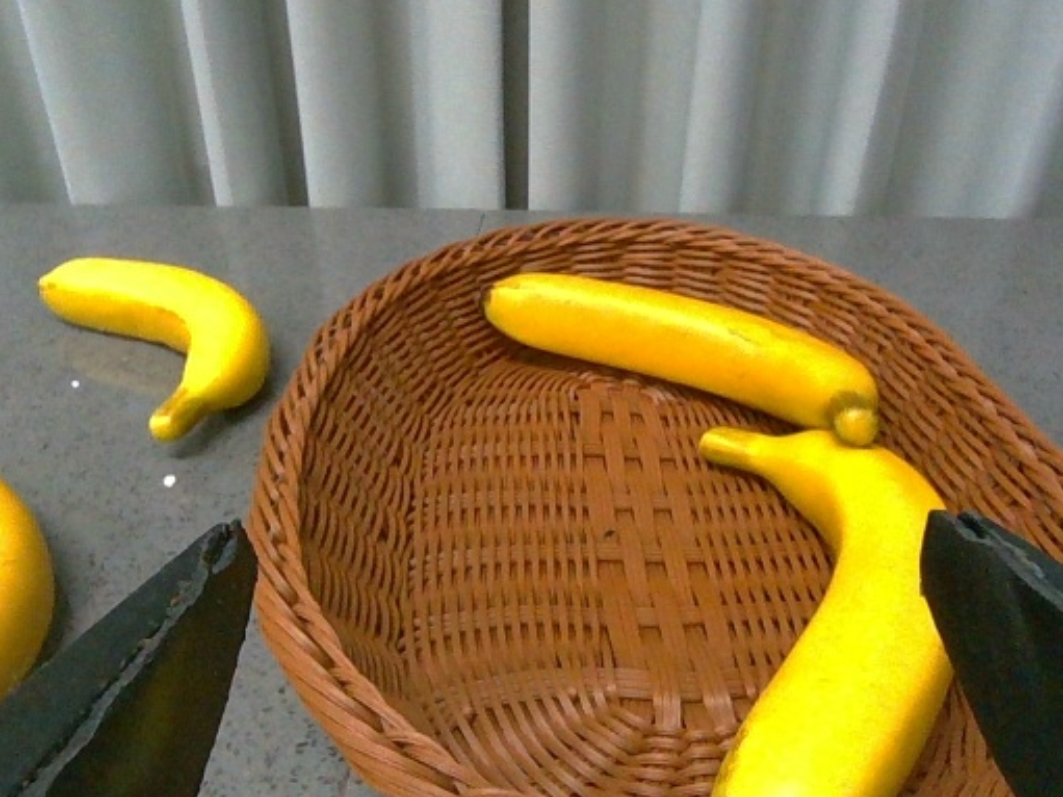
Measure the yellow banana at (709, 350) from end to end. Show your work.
Real span: about 17.6 cm
Edge pixels: (497, 285), (876, 402)
Span in pixels = sqrt((876 - 497)^2 + (402 - 285)^2) = 397 px
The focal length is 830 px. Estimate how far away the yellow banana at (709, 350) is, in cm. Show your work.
Depth = focal length * real span / span in pixels = 830 * 17.6 / 397 = 36.8 cm
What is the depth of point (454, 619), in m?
0.276
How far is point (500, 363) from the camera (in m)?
0.410
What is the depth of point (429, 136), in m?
0.636
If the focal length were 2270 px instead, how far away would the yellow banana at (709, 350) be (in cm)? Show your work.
Depth = focal length * real span / span in pixels = 2270 * 17.6 / 397 = 100.6 cm
